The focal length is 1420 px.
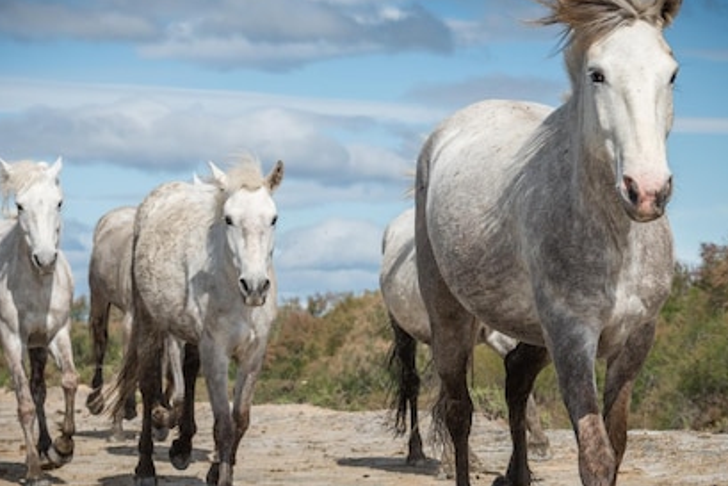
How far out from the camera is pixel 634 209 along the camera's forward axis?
6017 millimetres

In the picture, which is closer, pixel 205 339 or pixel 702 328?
pixel 205 339

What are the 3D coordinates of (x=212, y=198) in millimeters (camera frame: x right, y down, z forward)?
(-1284, -377, 12037)

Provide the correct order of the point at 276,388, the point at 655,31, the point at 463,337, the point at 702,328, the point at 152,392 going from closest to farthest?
the point at 655,31 < the point at 463,337 < the point at 152,392 < the point at 702,328 < the point at 276,388

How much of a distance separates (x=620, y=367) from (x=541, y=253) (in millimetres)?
684

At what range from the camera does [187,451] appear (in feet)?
41.3

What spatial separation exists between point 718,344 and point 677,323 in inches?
121

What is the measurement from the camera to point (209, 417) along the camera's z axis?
65.2 feet

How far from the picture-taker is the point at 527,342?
310 inches

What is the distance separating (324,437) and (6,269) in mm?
5502

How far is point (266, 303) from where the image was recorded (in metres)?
11.4

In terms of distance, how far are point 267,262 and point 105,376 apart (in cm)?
1613

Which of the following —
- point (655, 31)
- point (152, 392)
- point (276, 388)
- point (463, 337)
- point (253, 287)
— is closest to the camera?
point (655, 31)

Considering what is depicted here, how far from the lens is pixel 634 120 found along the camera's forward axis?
20.5 ft

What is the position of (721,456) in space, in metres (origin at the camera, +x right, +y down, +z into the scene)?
(3.36, 2.00, 13.25)

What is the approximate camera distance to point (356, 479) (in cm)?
1300

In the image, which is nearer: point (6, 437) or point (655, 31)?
point (655, 31)

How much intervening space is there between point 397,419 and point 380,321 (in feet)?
41.8

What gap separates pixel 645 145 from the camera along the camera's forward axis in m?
6.16

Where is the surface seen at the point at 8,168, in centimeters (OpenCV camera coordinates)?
(-326, -68, 1300)

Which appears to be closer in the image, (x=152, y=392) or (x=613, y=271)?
(x=613, y=271)

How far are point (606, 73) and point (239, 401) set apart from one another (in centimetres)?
545

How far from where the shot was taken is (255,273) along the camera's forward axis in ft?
34.5
